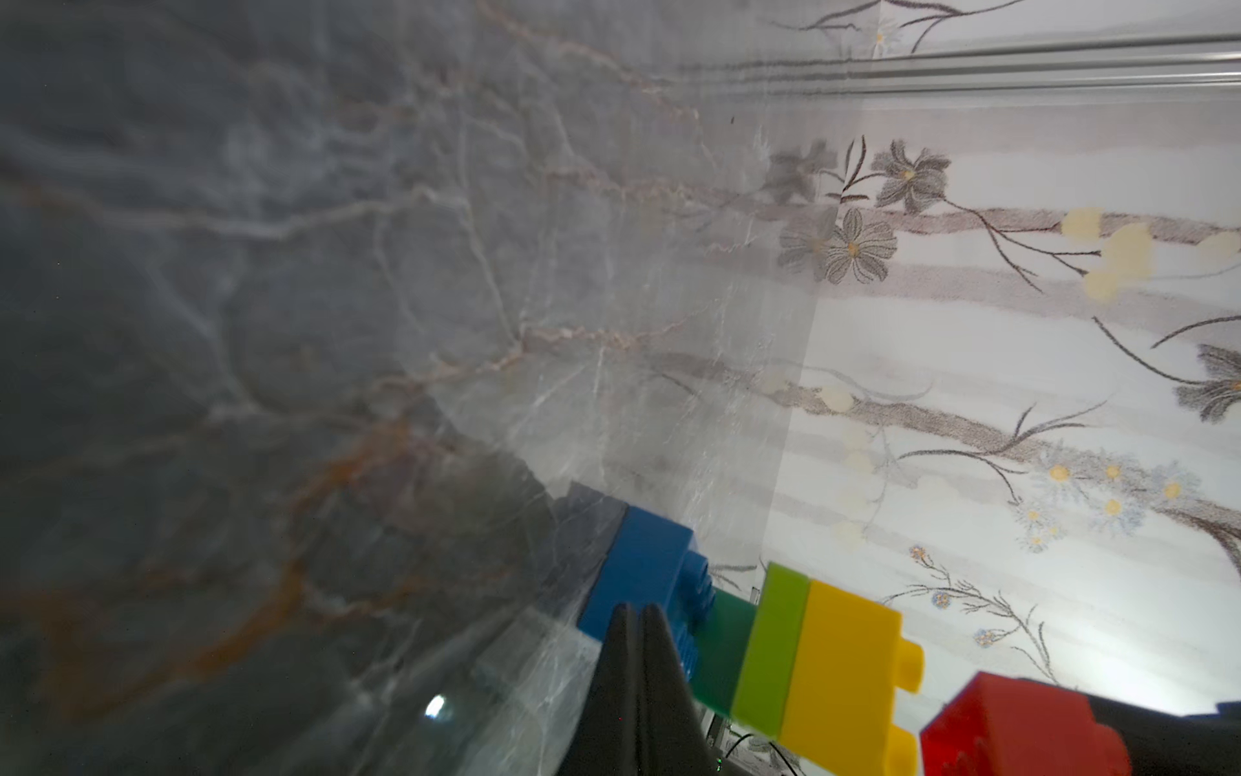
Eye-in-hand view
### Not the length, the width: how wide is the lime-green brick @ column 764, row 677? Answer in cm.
approximately 1.0 centimeters

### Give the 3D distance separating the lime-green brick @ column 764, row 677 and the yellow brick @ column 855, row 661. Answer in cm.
approximately 1.9 centimeters

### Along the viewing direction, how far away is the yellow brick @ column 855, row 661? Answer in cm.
approximately 9.2 centimeters

